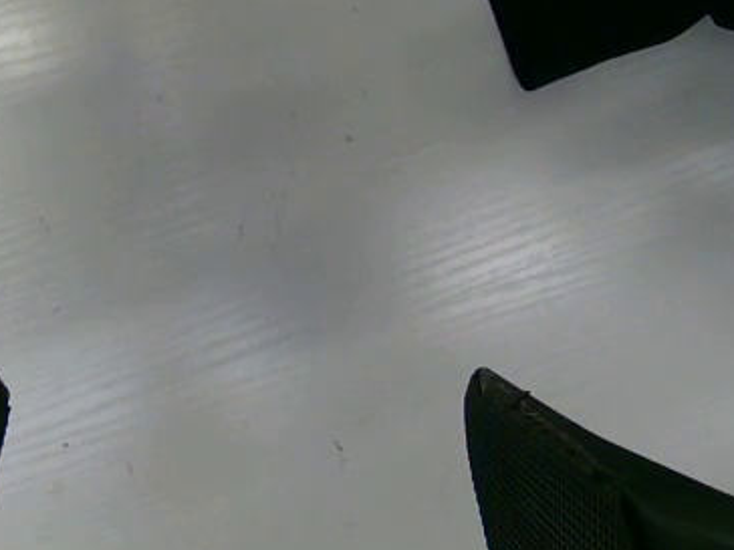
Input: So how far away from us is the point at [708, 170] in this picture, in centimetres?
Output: About 34.4 centimetres
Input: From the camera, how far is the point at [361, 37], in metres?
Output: About 0.279 metres
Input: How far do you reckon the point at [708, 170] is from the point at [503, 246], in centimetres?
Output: About 9.4 centimetres
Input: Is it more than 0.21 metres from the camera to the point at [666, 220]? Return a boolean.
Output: True
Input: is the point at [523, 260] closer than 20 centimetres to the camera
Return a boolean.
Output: False
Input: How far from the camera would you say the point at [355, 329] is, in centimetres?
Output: About 31.2 centimetres
